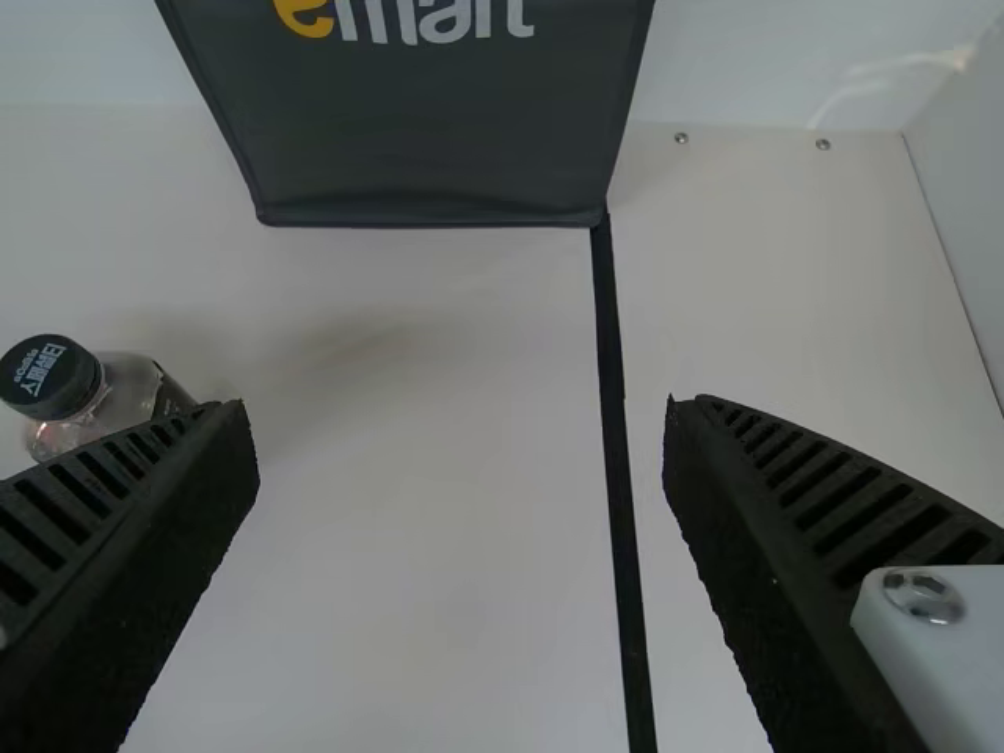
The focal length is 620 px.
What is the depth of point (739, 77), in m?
0.553
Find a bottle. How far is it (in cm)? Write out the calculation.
Pixel: (79, 396)
Endpoints: (13, 408), (149, 359)
Size in the image = √((149 - 13)² + (408 - 359)²) = 145 px
Real size ≈ 7.1 cm
Depth = focal length · real size / size in the image = 620 · 7.1 / 145 = 30.4 cm
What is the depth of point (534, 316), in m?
0.498
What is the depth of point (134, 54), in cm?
52.6
